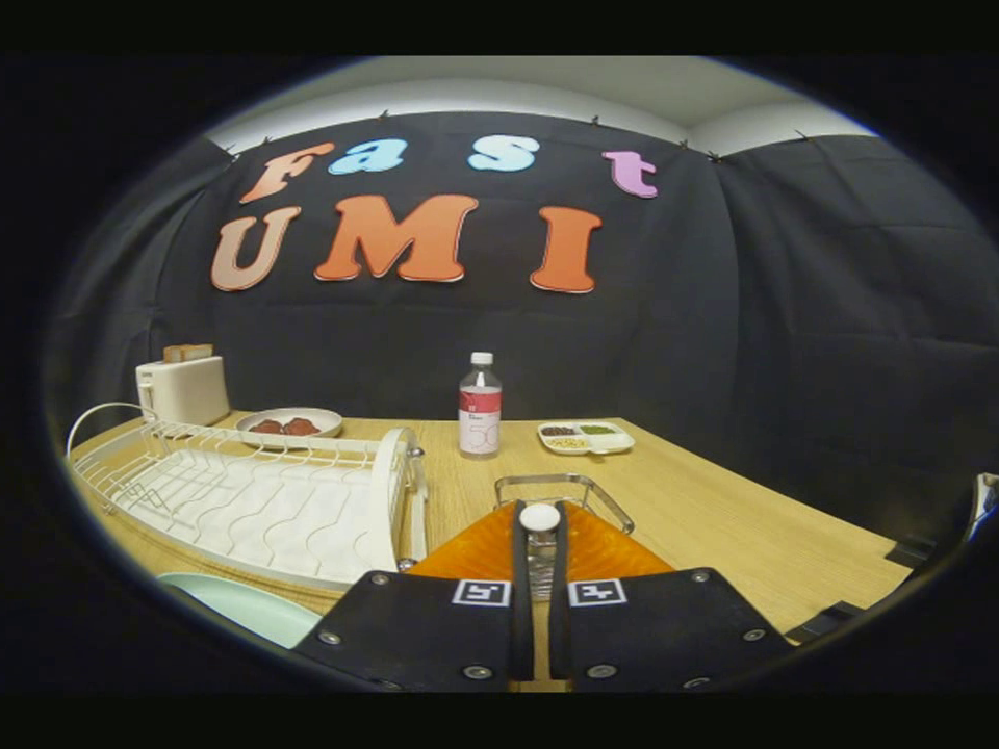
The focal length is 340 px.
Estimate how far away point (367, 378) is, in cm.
67.1
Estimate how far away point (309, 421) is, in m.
0.545
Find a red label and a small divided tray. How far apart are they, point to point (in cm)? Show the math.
Red label: pixel (477, 402), depth ~ 48.0 cm
Small divided tray: pixel (574, 438), depth ~ 59.3 cm
Offset across the image ~ 17.5 cm
Depth offset = 59.3 - 48.0 = 11.3 cm
Straight-line distance = sqrt(offset across the image**2 + depth offset**2) = sqrt(17.5**2 + 11.3**2) = 20.8 cm
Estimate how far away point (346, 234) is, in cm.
59.8
